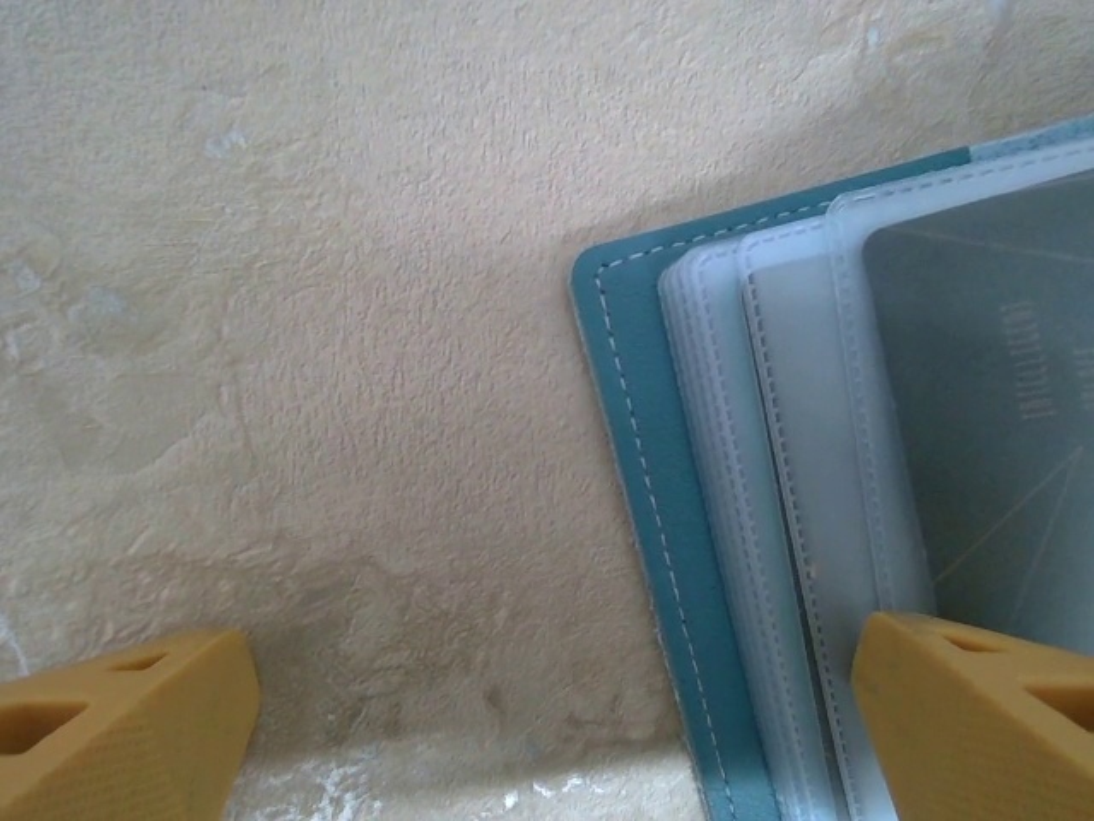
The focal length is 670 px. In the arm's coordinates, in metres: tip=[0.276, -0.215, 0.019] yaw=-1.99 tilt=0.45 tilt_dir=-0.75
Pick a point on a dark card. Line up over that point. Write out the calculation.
Dark card: at (990, 377)
Going straight down, the gripper lands at: (539, 633)
Offset right in the image ~ 0.051 m
Offset up in the image ~ 0.038 m
Image right, in the arm's axes = (cos(yaw), sin(yaw)) = (cos(-1.99), sin(-1.99)) = (-0.407, -0.913)
Image up, in the arm's axes = (-sin(yaw), cos(yaw)) = (0.913, -0.407)
Move = offset right * image right + offset up * image up = 0.051 * (-0.407, -0.913) + 0.038 * (0.913, -0.407) = (0.014, -0.062) m
New position = tip + move = (0.276, -0.215) + (0.014, -0.062) = (0.290, -0.277) m
Distance to move = sqrt(0.014**2 + (-0.062)**2) = 0.064 m
Lined up already (within 0.02 m)? 0.064 >= 0.02, so no
